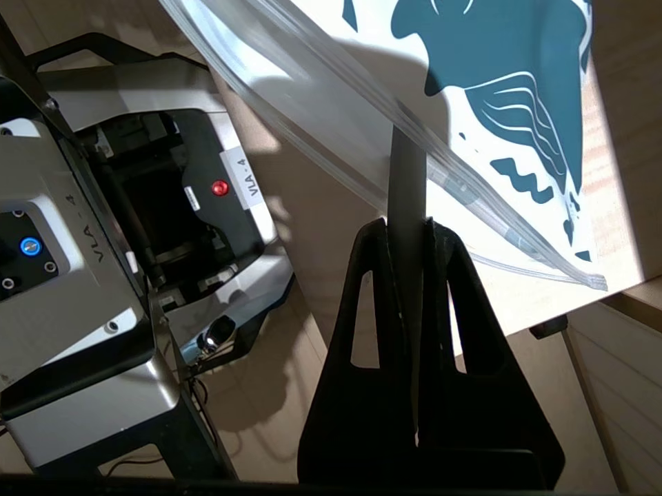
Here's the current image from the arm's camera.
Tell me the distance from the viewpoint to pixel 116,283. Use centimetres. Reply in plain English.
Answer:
Along the camera's viewing axis, pixel 116,283 is 42.3 cm out.
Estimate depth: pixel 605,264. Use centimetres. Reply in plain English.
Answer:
The z-distance from the camera to pixel 605,264 is 27.7 cm.
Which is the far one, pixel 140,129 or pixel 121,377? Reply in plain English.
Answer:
In terms of distance to the camera, between pixel 140,129 and pixel 121,377 the larger belongs to pixel 140,129.
